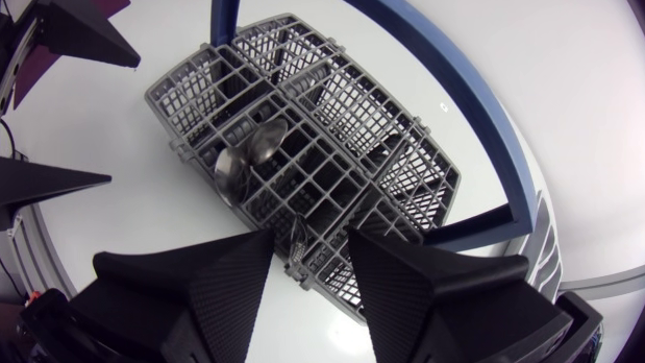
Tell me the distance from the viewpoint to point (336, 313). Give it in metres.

The distance between the lens and point (336, 313) is 0.237 metres.

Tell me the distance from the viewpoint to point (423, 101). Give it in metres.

The distance between the lens and point (423, 101) is 0.369 metres.

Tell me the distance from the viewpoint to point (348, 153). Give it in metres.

The distance between the lens and point (348, 153) is 0.151 metres.

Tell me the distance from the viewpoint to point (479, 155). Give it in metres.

The distance between the lens and point (479, 155) is 0.383 metres.

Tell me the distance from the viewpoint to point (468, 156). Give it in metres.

The distance between the lens and point (468, 156) is 0.369 metres.

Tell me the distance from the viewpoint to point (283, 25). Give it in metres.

The distance between the lens and point (283, 25) is 0.171 metres.

